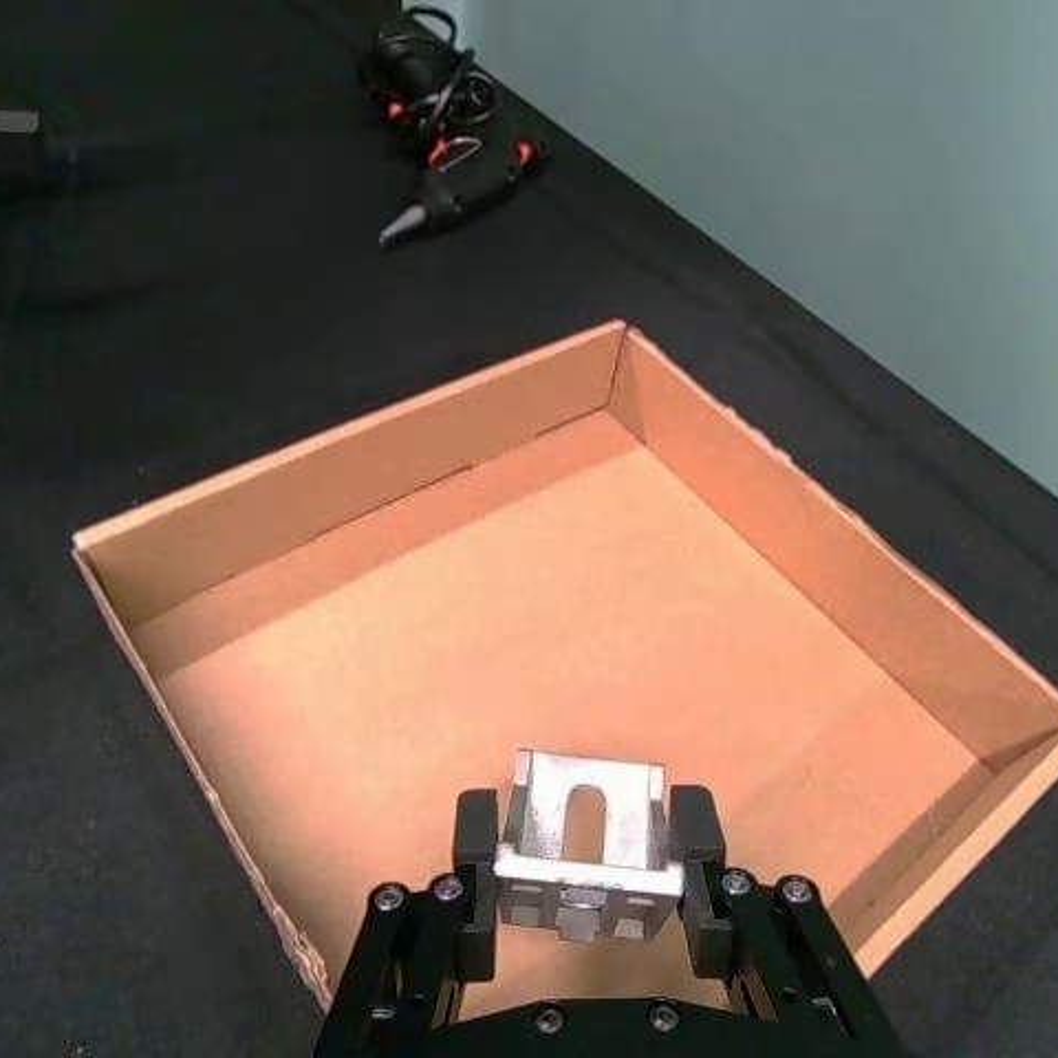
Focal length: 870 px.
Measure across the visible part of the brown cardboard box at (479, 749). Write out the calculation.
True span: about 21.1 cm
Endpoints: (235, 849), (914, 571)
Apparent span = sqrt((914 - 235)^2 + (849 - 571)^2) = 734 px
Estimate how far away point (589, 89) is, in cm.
86.8
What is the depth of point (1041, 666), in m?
0.298
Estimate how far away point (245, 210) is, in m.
0.408
